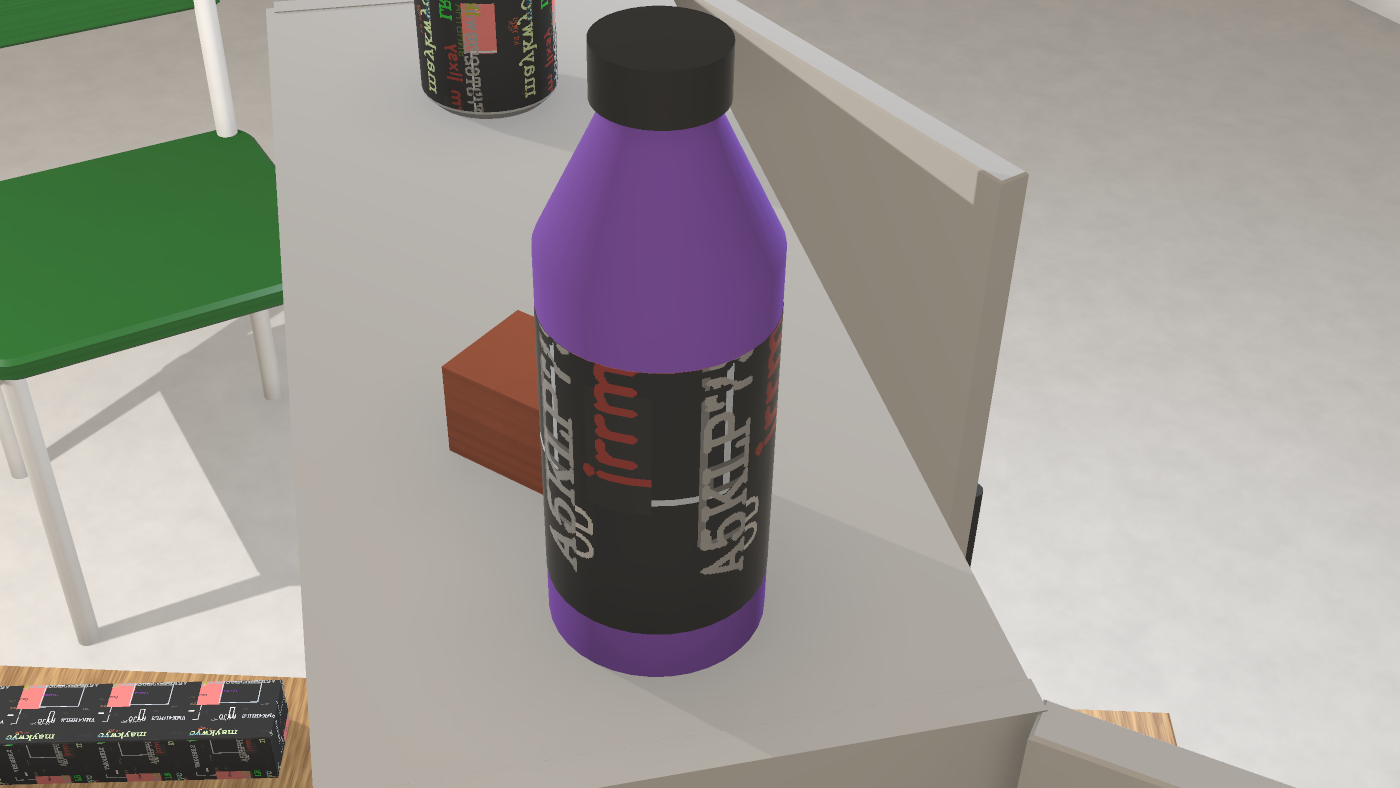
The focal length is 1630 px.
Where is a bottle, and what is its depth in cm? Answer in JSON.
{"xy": [658, 356], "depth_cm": 34.2}
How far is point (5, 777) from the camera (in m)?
0.997
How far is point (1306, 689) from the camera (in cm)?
210.4
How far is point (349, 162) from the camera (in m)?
0.598
